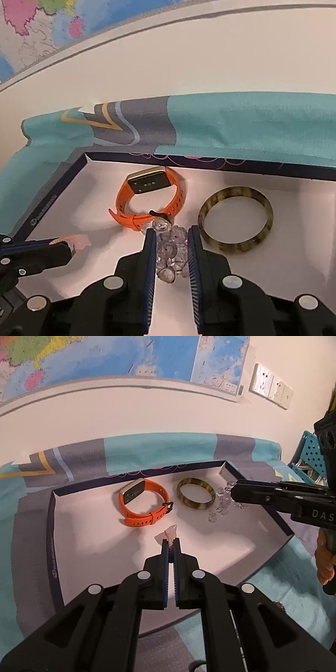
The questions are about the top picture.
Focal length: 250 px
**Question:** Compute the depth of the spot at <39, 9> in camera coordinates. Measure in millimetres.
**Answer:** 300 mm

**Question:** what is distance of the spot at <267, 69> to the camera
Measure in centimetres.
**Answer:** 23.5 cm

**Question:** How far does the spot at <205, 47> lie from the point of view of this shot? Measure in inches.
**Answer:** 9.9 in

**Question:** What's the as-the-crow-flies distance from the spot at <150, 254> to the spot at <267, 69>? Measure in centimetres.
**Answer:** 22.7 cm

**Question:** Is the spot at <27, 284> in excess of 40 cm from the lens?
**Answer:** nope

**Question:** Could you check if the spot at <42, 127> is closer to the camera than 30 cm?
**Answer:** nope

